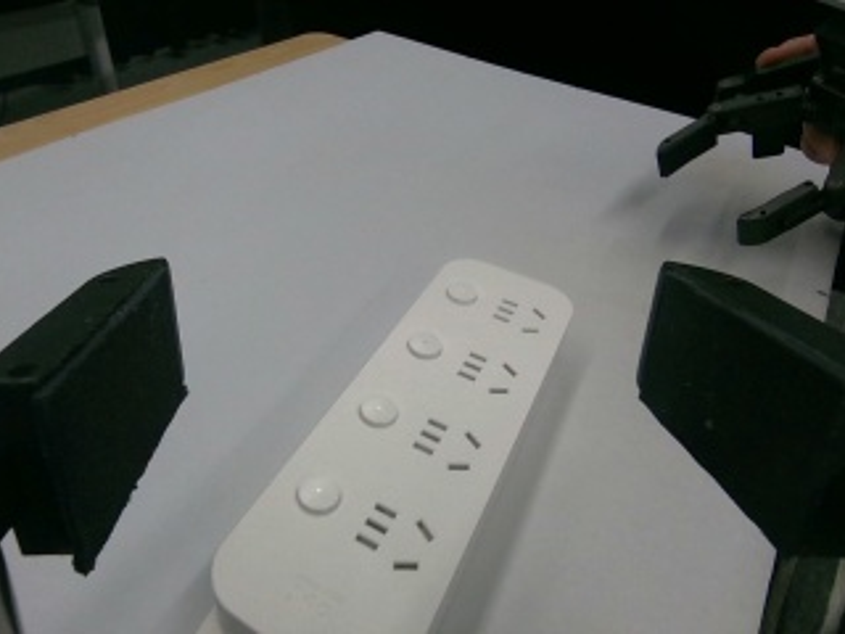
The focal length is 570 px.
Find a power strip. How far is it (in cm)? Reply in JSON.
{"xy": [344, 548], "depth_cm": 17.8}
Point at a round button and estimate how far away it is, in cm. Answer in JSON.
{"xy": [318, 492], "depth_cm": 19.0}
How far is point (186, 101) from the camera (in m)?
0.518
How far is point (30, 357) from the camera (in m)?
0.069
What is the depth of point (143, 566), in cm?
20.1
